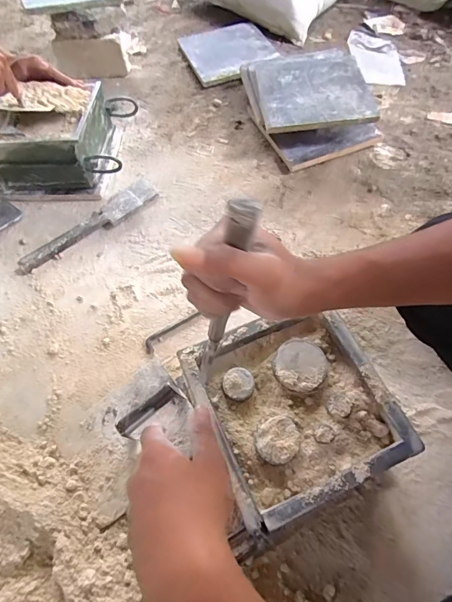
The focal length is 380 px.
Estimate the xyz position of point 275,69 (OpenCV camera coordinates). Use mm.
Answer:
(119, -561, 924)

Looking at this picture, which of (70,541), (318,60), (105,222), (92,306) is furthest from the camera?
(318,60)

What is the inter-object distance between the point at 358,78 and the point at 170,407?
0.849 m

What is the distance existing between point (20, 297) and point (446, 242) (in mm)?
723

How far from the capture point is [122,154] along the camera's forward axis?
3.047ft

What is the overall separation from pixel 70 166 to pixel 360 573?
34.47 inches

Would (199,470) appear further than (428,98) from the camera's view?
No

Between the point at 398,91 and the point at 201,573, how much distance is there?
118.2 cm

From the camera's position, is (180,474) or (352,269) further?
(352,269)

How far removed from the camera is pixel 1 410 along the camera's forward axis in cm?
63.5

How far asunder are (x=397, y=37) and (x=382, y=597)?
1.391 metres

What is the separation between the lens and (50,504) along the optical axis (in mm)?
542

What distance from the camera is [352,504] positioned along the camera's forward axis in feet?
1.825

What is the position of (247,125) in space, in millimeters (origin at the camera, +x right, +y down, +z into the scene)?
(54, -439, 955)

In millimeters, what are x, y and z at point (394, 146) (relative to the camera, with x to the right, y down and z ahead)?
(401, -367, 907)

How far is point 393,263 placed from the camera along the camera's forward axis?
29.8 cm

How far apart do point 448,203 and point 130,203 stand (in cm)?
68.8

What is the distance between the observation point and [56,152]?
30.53 inches

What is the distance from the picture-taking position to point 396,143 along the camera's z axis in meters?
0.913

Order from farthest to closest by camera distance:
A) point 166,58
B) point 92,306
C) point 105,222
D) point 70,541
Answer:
point 166,58 > point 105,222 > point 92,306 > point 70,541

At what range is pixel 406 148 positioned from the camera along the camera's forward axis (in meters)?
0.906

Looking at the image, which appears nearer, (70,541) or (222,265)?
(222,265)

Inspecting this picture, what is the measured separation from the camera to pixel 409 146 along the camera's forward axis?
0.911m
